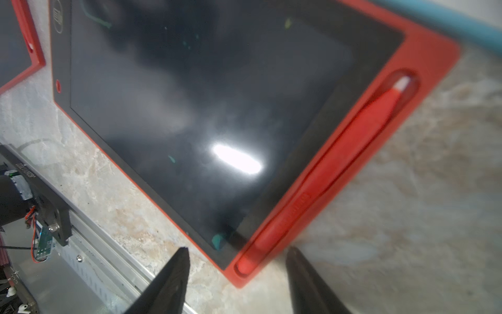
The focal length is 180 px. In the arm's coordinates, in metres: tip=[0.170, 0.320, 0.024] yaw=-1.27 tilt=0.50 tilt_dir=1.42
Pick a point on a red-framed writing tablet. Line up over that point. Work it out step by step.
Red-framed writing tablet: at (203, 108)
Spot straight below the gripper: (251, 242)
Error right in the image ≈ -0.027 m
Error up in the image ≈ 0.072 m
Image right, in the arm's axes = (cos(yaw), sin(yaw)) = (cos(-1.27), sin(-1.27)) = (0.296, -0.955)
Image up, in the arm's axes = (-sin(yaw), cos(yaw)) = (0.955, 0.296)
Move = error right * image right + error up * image up = -0.027 * (0.296, -0.955) + 0.072 * (0.955, 0.296) = (0.061, 0.047) m
New position = tip + move = (0.170, 0.320) + (0.061, 0.047) = (0.231, 0.367) m
Distance to move = sqrt(0.061^2 + 0.047^2) = 0.077 m
Lined up to begin with (within 0.02 m)? 0.077 >= 0.02, so no
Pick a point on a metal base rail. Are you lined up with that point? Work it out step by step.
Metal base rail: at (89, 244)
Spot straight below the gripper: (251, 242)
Error right in the image ≈ -0.224 m
Error up in the image ≈ -0.088 m
Image right, in the arm's axes = (cos(yaw), sin(yaw)) = (cos(-1.27), sin(-1.27)) = (0.296, -0.955)
Image up, in the arm's axes = (-sin(yaw), cos(yaw)) = (0.955, 0.296)
Move = error right * image right + error up * image up = -0.224 * (0.296, -0.955) + (-0.088) * (0.955, 0.296) = (-0.150, 0.188) m
New position = tip + move = (0.170, 0.320) + (-0.150, 0.188) = (0.020, 0.508) m
Distance to move = sqrt((-0.150)^2 + 0.188^2) = 0.241 m
Lined up (within 0.02 m)? 0.241 >= 0.02, so no
